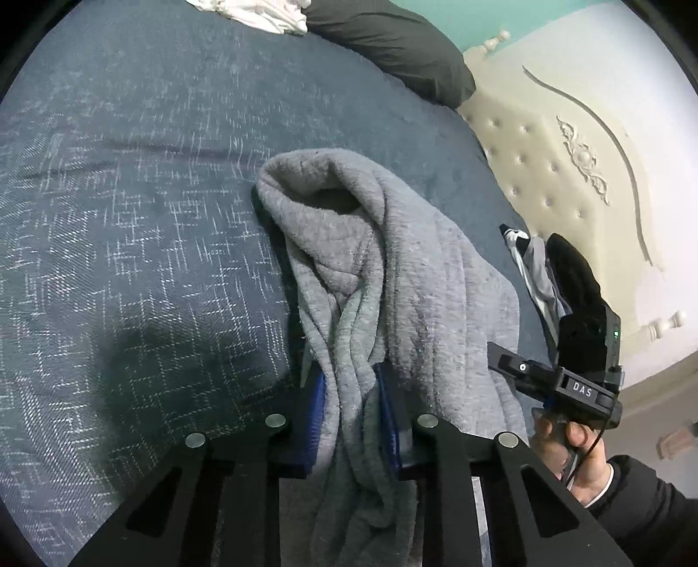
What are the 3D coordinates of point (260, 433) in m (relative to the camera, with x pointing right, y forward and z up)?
(-0.026, 0.067, -0.040)

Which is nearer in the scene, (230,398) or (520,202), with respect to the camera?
(230,398)

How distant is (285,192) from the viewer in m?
0.141

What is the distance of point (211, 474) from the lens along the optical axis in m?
0.054

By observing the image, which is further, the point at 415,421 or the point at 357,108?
the point at 357,108

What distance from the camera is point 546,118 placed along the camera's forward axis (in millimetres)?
664

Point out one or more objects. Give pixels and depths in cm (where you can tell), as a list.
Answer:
- grey garment (393, 279): 11.6 cm
- bed (131, 218): 9.9 cm
- cream tufted headboard (567, 166)
- dark blue bedspread (131, 262): 9.5 cm

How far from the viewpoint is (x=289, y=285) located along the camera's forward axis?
15.5cm

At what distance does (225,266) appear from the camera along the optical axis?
13.1cm

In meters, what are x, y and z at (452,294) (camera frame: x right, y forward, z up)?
(0.048, 0.122, 0.000)

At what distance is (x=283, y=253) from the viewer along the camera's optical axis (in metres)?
0.160

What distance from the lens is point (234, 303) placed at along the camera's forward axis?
12.7cm

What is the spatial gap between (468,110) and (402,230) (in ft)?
3.948

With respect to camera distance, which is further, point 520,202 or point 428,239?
point 520,202

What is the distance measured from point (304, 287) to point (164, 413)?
0.092 m

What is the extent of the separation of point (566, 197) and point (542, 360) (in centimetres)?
65.1

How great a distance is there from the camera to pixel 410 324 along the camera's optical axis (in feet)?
0.364

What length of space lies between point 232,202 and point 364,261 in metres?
0.092
